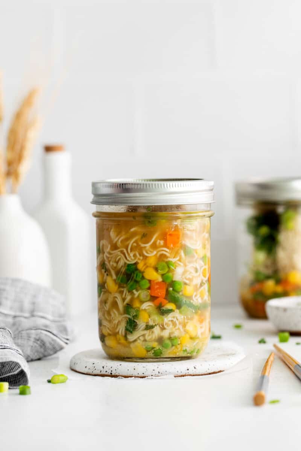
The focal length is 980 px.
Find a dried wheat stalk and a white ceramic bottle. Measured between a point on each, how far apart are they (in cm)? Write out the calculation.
Dried wheat stalk: pixel (20, 135), depth ≈ 98.7 cm
White ceramic bottle: pixel (65, 232), depth ≈ 100.7 cm
Gap across the image ≈ 10.8 cm
Depth gap = 100.7 - 98.7 = 2.0 cm
Distance = sqrt(gap across the image^2 + depth gap^2) = sqrt(10.8^2 + 2.0^2) = 11.0 cm
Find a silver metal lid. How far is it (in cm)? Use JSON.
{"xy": [152, 191], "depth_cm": 69.4}
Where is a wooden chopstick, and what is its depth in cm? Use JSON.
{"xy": [263, 381], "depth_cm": 66.8}
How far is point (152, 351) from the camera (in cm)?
70.8
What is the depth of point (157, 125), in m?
1.093
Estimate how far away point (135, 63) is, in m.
1.086
